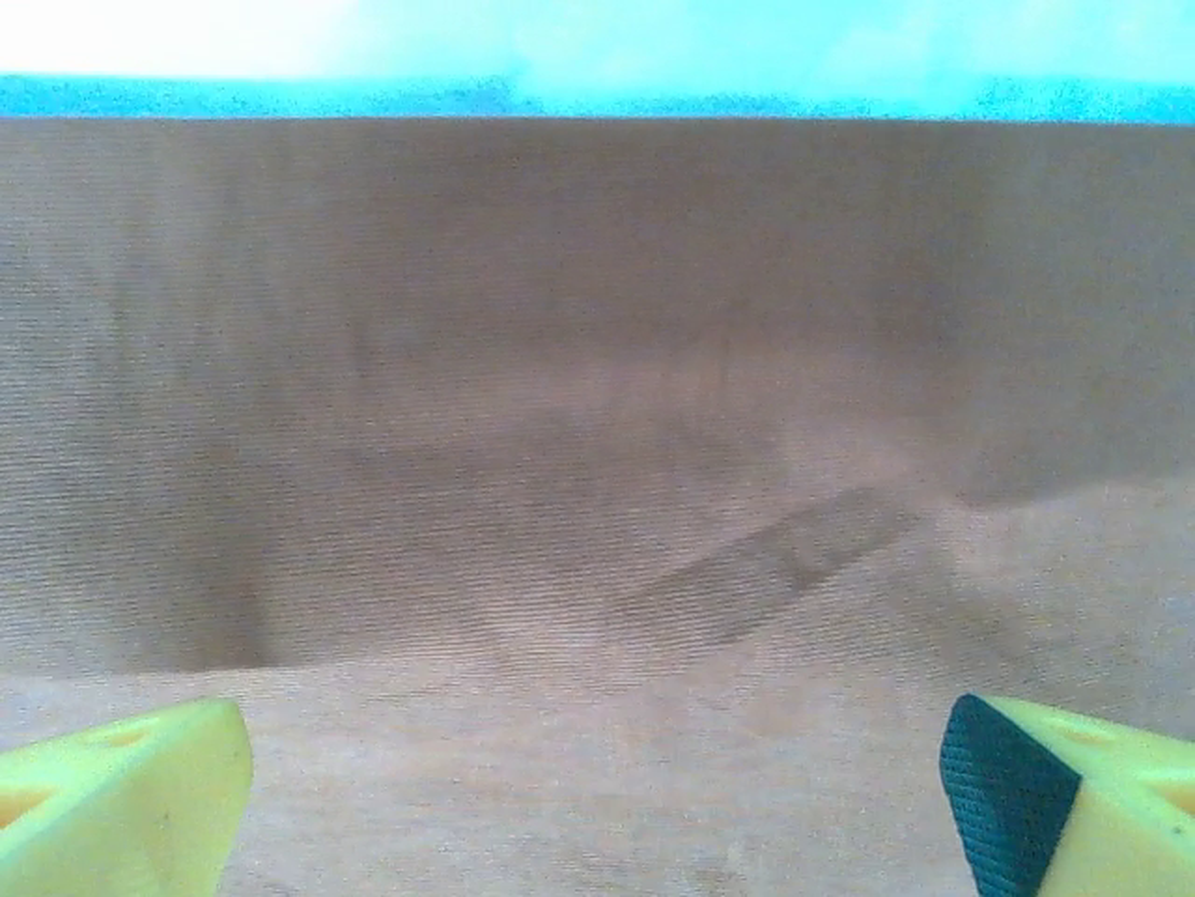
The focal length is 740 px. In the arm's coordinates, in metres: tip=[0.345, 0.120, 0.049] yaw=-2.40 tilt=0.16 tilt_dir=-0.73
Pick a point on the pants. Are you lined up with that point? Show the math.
Pants: pixel (598, 468)
Spot straight below the gripper: (604, 584)
Error right in the image ≈ -0.001 m
Error up in the image ≈ 0.023 m
Image right, in the arm's axes = (cos(yaw), sin(yaw)) = (cos(-2.40), sin(-2.40)) = (-0.737, -0.675)
Image up, in the arm's axes = (-sin(yaw), cos(yaw)) = (0.675, -0.737)
Move = error right · image right + error up · image up = -0.001 · (-0.737, -0.675) + 0.023 · (0.675, -0.737) = (0.016, -0.016) m
Goal = tip + move = (0.345, 0.120) + (0.016, -0.016) = (0.361, 0.104) m
Length of the move = √(0.016² + (-0.016)²) = 0.023 m
Lined up (within 0.02 m)? 0.023 ≥ 0.02, so no
